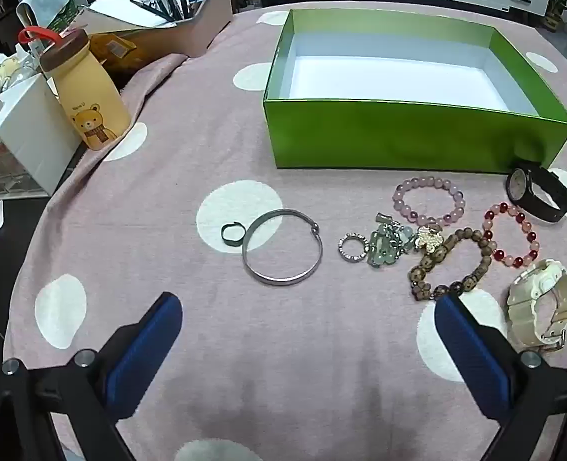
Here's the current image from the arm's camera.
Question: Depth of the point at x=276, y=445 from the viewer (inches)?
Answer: The camera sees the point at x=276, y=445 at a depth of 6.2 in.

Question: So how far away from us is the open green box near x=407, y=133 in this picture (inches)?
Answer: The open green box near x=407, y=133 sits 8.4 in from the camera.

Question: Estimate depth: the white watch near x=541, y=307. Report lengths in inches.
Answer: Along the camera's viewing axis, the white watch near x=541, y=307 is 6.7 in out.

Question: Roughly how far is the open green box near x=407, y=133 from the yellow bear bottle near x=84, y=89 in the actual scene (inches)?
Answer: The estimated distance from the yellow bear bottle near x=84, y=89 to the open green box near x=407, y=133 is 12.9 in.

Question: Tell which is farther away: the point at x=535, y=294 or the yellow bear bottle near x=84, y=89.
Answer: Between the point at x=535, y=294 and the yellow bear bottle near x=84, y=89, the object deeper in the scene is the yellow bear bottle near x=84, y=89.

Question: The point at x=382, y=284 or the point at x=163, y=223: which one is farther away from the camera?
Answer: Of the point at x=382, y=284 and the point at x=163, y=223, the camera is farther from the point at x=163, y=223.

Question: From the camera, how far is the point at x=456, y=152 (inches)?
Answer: The point at x=456, y=152 is at a depth of 8.7 in.

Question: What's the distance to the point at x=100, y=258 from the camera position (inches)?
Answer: The distance between the lens and the point at x=100, y=258 is 9.5 in.

